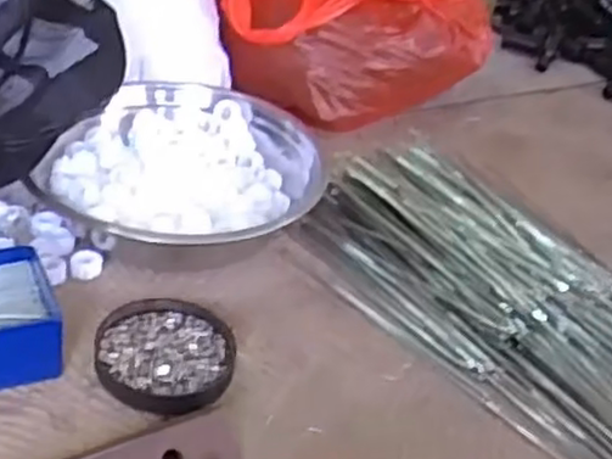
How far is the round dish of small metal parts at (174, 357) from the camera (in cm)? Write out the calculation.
Endpoints: (93, 357), (236, 357)
Physical span: about 8.8 cm
Span in the image = 236 - 93 = 143 px
Focal length: about 860 px
Distance from the camera = focal length * physical span / span in the image = 860 * 8.8 / 143 = 52.9 cm
